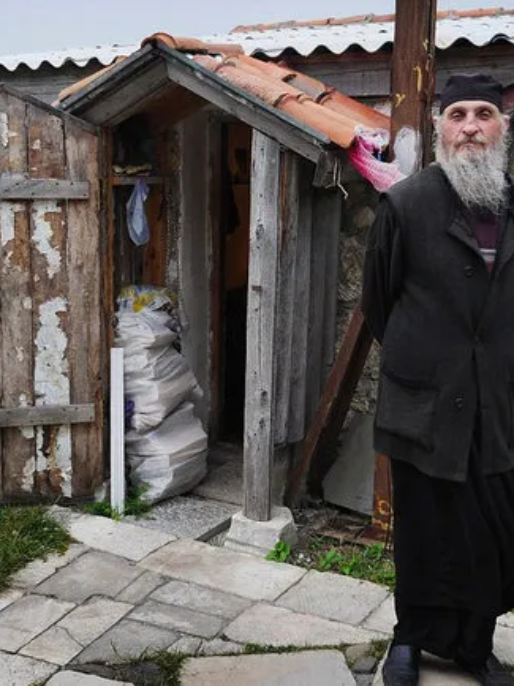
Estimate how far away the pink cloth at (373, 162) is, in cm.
443.4
